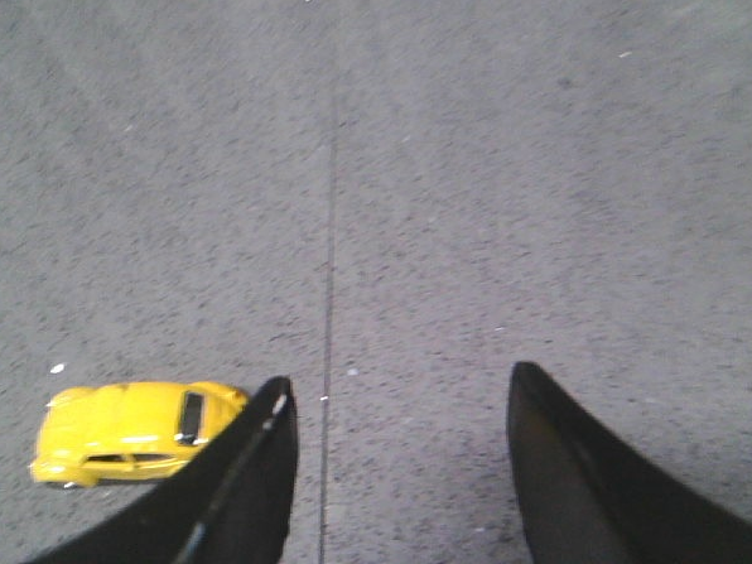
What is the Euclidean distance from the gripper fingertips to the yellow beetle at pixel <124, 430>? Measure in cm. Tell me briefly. Around 22.6 cm, I'd say.
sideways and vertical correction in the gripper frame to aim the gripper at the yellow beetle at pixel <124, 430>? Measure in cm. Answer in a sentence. It's 13.1 cm to the left and 11.3 cm down in the gripper's frame.
